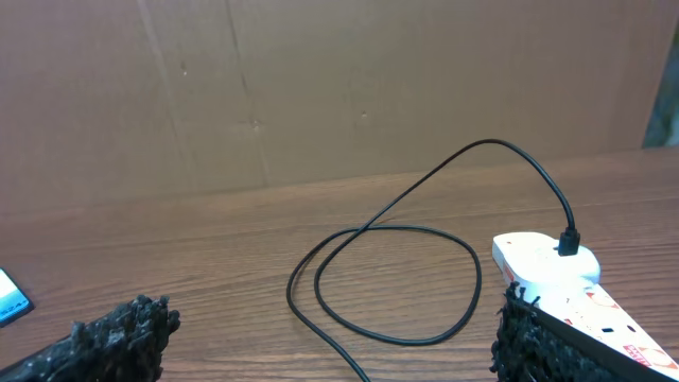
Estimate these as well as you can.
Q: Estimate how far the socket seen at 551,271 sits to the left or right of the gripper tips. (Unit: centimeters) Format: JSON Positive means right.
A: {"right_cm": 17.2}
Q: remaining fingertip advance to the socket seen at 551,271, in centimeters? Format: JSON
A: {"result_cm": 15.3}
